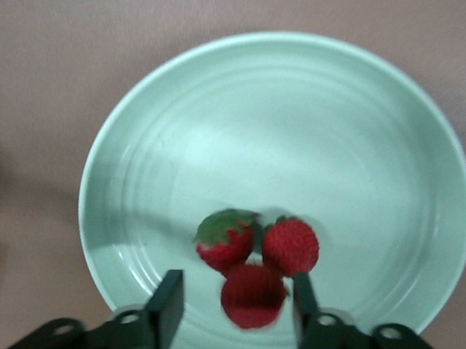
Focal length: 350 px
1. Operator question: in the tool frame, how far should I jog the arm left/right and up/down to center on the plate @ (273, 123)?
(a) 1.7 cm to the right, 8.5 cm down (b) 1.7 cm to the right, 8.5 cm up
(b) 1.7 cm to the right, 8.5 cm up
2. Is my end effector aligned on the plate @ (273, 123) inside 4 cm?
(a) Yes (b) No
(b) No
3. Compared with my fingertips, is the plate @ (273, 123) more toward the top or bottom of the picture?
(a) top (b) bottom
(a) top
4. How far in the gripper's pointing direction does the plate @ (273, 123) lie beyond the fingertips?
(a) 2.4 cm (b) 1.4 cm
(a) 2.4 cm
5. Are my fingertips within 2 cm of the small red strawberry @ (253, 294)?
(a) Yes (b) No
(a) Yes
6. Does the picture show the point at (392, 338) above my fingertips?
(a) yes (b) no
(b) no
